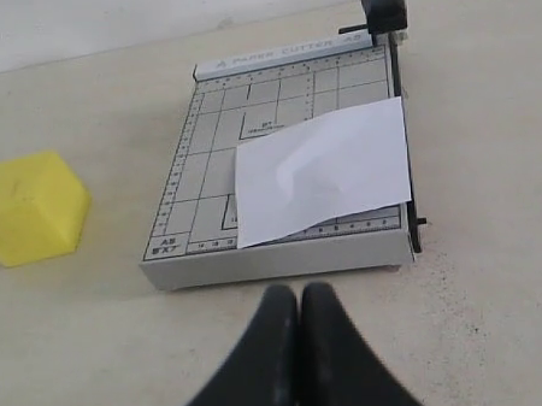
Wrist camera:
Q1. Of point (147, 336) and point (96, 94), which is a longer way from the camera?
A1. point (96, 94)

Q2. From where this photo was taken, how far away is point (54, 295)? (in mm)
A2. 461

Q3. Identify the one closer to the camera: point (419, 10) or point (534, 352).
A3. point (534, 352)

Q4. what is distance of point (74, 376) to the camera
(in mm)
A4. 404

Q5. Could you estimate how far point (424, 263) is from the camera? (in mm)
A5. 378

Q6. Give an estimate of the distance between point (424, 263) and point (96, 94). (in mm)
A6. 427

Q7. Calculate the distance from point (147, 336) to point (54, 295). (in mm)
A7. 98

Q8. how far is point (419, 10) from point (534, 352) in real life
(in mm)
A8. 377

